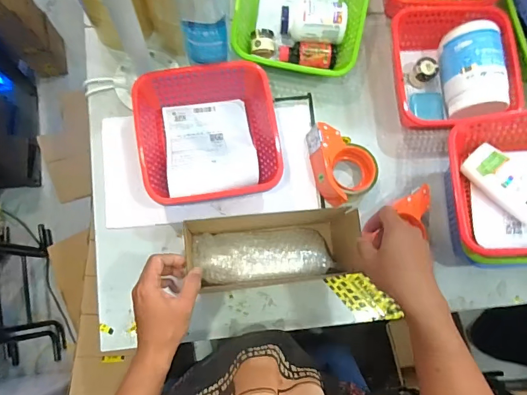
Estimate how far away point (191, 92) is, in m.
0.654
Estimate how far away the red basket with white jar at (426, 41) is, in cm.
74.6
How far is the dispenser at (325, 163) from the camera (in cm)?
73.0
